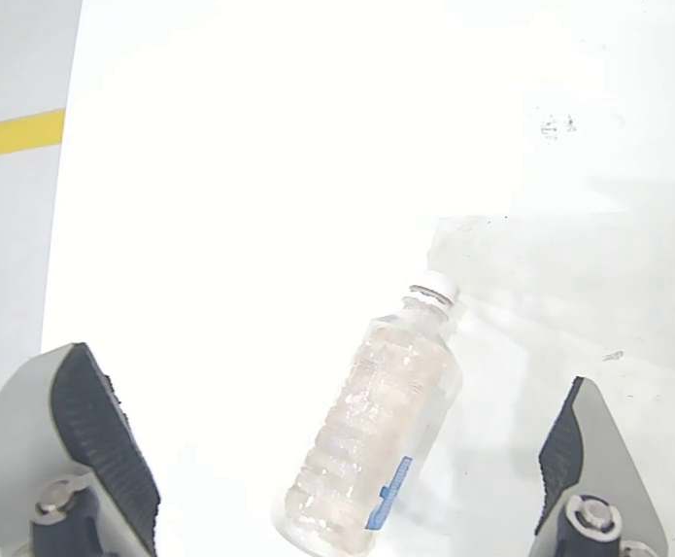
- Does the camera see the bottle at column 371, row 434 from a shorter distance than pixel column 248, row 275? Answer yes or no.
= yes
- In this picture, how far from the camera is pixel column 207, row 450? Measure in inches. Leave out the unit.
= 12.7
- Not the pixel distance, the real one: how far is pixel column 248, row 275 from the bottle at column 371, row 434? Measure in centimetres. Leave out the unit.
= 16.0
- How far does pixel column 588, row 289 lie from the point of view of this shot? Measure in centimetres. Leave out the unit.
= 31.1
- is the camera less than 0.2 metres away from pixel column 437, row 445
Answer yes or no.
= no
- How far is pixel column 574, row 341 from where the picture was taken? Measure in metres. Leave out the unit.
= 0.302
